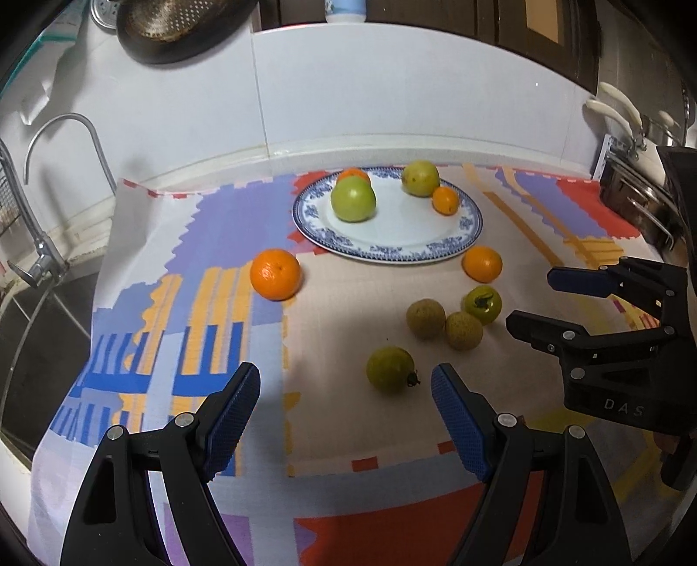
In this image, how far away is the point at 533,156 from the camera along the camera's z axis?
36.7cm

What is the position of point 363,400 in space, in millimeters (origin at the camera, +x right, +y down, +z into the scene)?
(11, 63, 152)

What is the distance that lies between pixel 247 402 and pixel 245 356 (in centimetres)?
8.6

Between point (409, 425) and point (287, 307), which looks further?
point (287, 307)

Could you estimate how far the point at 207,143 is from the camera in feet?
1.03

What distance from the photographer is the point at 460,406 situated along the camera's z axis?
80mm

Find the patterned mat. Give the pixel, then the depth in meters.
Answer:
[208,235], 0.286 meters

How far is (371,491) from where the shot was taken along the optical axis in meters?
0.11

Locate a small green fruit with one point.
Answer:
(390,370)

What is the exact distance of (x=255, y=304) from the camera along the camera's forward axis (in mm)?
208

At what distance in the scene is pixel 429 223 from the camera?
10.73 inches

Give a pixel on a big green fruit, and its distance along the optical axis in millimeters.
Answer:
(353, 200), 252 millimeters

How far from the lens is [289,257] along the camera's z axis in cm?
19.7

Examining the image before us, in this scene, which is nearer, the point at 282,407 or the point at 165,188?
the point at 282,407

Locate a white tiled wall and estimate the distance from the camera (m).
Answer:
(391,87), 0.290 m

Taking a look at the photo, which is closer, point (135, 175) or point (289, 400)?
point (289, 400)

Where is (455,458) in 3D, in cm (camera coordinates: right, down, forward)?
(6.3, 9.2, 12.1)

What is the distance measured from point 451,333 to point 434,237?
12.2cm

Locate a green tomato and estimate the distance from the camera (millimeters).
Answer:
[482,305], 169 millimeters

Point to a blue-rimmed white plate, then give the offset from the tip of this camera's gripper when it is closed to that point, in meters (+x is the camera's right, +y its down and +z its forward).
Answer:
(461, 244), offset (0.109, -0.083, 0.100)

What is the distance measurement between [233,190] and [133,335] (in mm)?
253

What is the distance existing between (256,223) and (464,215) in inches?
9.46

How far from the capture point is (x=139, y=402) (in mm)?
146
